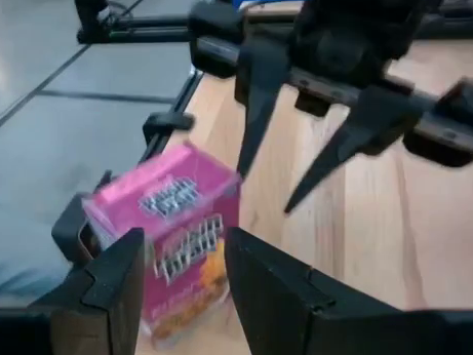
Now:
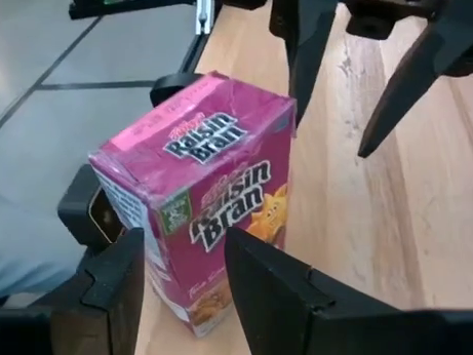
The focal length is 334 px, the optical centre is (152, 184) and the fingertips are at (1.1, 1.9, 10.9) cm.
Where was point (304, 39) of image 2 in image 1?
[251, 120]
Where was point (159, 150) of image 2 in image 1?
[135, 203]
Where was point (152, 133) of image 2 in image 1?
[132, 189]
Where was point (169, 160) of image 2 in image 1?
[142, 212]
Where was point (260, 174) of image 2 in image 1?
[213, 224]
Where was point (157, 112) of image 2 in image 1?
[138, 171]
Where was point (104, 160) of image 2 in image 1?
[93, 208]
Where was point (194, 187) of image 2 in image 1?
[157, 234]
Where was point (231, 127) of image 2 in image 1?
[191, 189]
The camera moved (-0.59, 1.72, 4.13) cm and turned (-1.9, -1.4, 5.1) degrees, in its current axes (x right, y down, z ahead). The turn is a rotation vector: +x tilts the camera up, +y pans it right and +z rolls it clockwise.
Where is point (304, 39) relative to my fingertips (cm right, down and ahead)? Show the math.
Same point in image 1: (251, 120)
Lens distortion: small
Corrected for the turn = (251, 120) rotated by (1.9, 1.4, -5.1) degrees = (254, 99)
Parallax in y = 99 − 39 = 60 px
Pixels from centre = 99 − 184 = -85 px
Depth = (focal length × move down − pixels from centre × move ahead) / parallax = (334 × 1.72 − (-85) × 4.13) / 60 = (574.48 − (-351.05)) / 60 = 925.53 / 60 = 15.4 cm
Right of the camera = (x − centre x) × depth / focal length = (304 − 152) × 15.4 / 334 = 7.0 cm
Down from the camera = (y − centre y) × depth / focal length = (39 − 184) × 15.4 / 334 = -6.7 cm
From the fingertips = (right, down, depth) − fingertips = (7.0, -6.7, 15.4) − (1.1, 1.9, 10.9) = (5.9, -8.6, 4.5) cm
If I closed now, would that point be between the fingertips? no
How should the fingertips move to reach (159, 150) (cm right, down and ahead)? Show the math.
Same point in image 1: (135, 203)
Lens distortion: small
Corrected for the turn = (135, 203) rotated by (1.9, 1.4, -5.1) degrees = (144, 193)
Parallax in y = 193 − 150 = 43 px
Pixels from centre = 193 − 184 = 9 px
Depth = (focal length × move down − pixels from centre × move ahead) / parallax = (334 × 1.72 − 9 × 4.13) / 43 = (574.48 − 37.17) / 43 = 537.31 / 43 = 12.5 cm
Right of the camera = (x − centre x) × depth / focal length = (159 − 152) × 12.5 / 334 = 0.3 cm
Down from the camera = (y − centre y) × depth / focal length = (150 − 184) × 12.5 / 334 = -1.3 cm
From the fingertips = (right, down, depth) − fingertips = (0.3, -1.3, 12.5) − (1.1, 1.9, 10.9) = (-0.8, -3.2, 1.6) cm
If I closed now, would that point be between the fingertips? no
